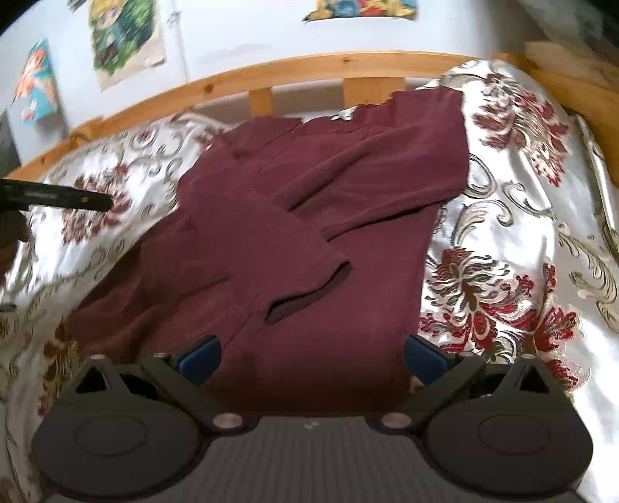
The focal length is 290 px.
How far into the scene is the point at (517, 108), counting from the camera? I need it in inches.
9.6
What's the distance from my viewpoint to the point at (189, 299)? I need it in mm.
254
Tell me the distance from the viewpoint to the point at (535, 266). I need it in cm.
16.3
